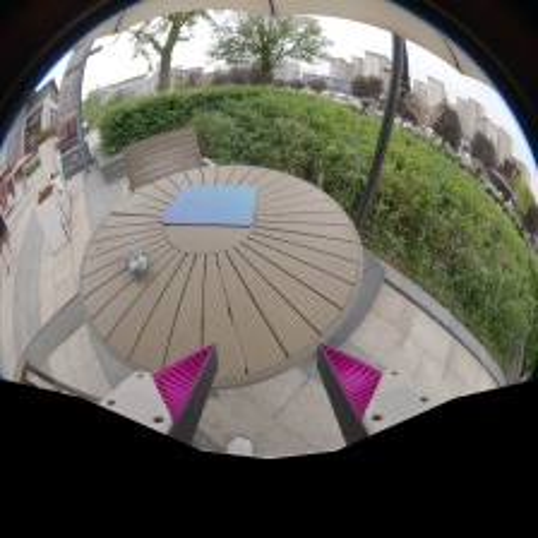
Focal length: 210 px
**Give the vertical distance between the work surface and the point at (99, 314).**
Its height is 0 mm.

